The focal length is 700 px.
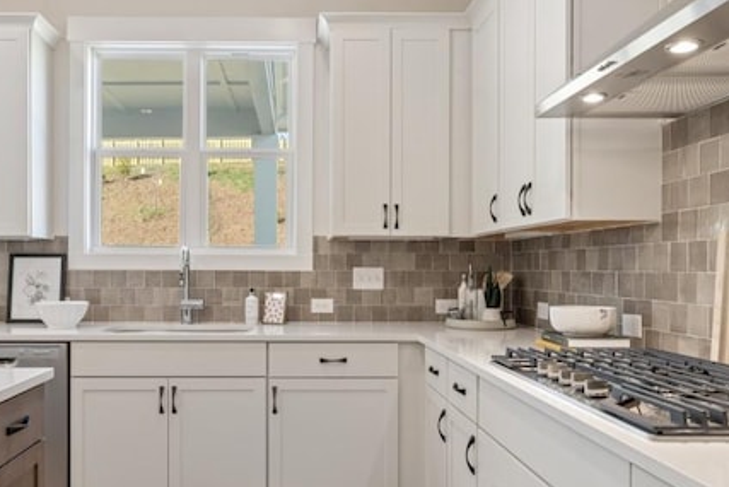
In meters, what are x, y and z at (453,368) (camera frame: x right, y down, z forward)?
(0.34, 0.48, 2.72)

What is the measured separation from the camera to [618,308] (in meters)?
2.76

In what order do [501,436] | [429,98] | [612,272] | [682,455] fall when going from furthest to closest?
1. [429,98]
2. [612,272]
3. [501,436]
4. [682,455]

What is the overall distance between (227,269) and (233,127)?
820mm

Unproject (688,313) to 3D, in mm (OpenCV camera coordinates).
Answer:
(1022, 225, 2325)

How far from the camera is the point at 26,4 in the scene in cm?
384

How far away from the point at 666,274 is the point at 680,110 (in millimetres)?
541

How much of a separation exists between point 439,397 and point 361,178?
4.02 feet

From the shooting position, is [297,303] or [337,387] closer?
[337,387]

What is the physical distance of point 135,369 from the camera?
3.21 metres

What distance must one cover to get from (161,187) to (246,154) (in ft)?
1.71

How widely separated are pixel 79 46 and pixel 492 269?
2.60m

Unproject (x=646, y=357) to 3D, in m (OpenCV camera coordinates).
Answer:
(0.82, 0.34, 2.13)

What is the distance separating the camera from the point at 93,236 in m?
3.87

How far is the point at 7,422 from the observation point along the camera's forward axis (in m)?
1.73

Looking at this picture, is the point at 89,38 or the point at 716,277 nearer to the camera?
the point at 716,277

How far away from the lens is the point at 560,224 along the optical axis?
2.76m

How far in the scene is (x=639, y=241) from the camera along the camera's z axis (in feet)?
8.71

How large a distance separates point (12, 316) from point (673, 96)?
10.9 feet

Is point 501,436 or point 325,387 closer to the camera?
point 501,436

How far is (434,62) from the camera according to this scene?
145 inches

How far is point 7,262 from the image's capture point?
12.3 feet

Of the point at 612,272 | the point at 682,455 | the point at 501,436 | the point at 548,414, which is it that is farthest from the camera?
the point at 612,272
